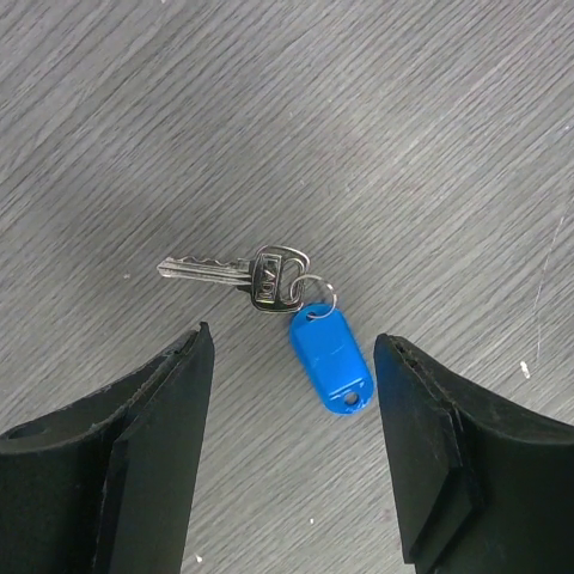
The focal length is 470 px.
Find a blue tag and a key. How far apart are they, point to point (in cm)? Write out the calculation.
Blue tag: pixel (325, 346), depth ≈ 17.7 cm
Key: pixel (256, 275), depth ≈ 17.0 cm
Difference in the image plane ≈ 3.6 cm
Depth difference = 17.7 − 17.0 = 0.7 cm
Total distance = √(difference in the image plane² + depth difference²) = √(3.6² + 0.7²) = 3.7 cm
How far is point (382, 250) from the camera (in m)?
0.18
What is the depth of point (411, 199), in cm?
17.3
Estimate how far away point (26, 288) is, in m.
0.16
